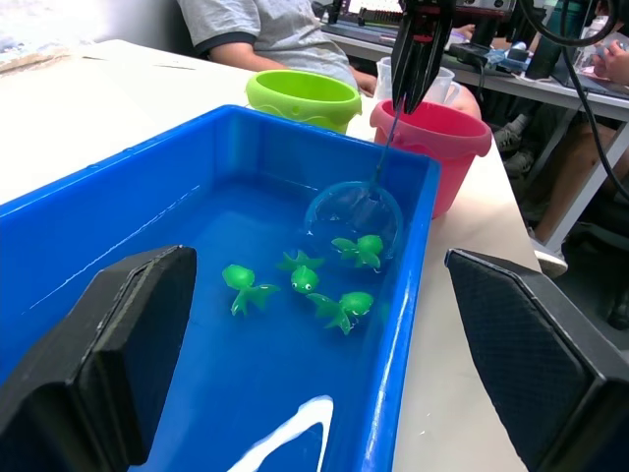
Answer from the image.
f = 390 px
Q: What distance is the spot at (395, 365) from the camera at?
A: 5.8 inches
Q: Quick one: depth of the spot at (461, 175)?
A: 13.7 inches
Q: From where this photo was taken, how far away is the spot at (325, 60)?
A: 41.3 inches
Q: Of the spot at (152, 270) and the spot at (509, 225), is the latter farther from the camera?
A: Yep
